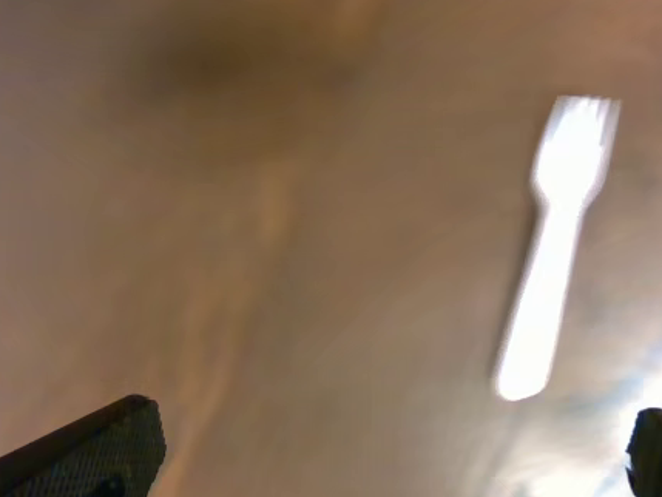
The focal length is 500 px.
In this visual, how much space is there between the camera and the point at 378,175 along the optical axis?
0.273m

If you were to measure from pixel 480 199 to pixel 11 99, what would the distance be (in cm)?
28.4

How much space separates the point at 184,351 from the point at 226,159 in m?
0.116

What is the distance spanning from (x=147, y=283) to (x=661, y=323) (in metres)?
0.289

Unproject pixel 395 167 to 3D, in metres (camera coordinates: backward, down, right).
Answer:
(-0.270, -0.044, 0.036)

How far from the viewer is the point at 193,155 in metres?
0.299

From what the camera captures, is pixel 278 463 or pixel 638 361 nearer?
pixel 638 361

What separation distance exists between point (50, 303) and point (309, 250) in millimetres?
170

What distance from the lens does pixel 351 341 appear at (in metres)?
0.284

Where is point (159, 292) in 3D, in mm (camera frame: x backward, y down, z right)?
(-311, 26, -100)

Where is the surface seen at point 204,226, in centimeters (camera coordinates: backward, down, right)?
(-30.0, -1.3, -7.2)

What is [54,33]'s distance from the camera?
314 millimetres

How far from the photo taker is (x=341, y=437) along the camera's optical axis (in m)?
0.289

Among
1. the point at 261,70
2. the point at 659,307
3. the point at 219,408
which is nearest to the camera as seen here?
the point at 659,307

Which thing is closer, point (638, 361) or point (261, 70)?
point (638, 361)

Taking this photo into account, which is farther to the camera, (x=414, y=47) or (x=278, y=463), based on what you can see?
(x=278, y=463)

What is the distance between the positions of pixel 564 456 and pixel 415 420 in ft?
0.274

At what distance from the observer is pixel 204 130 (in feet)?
0.971

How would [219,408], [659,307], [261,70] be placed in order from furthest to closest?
[219,408] → [261,70] → [659,307]

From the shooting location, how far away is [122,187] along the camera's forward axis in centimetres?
31.1

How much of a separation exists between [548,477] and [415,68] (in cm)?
23.5

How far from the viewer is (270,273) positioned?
29.2 cm

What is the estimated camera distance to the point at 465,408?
27.0 cm
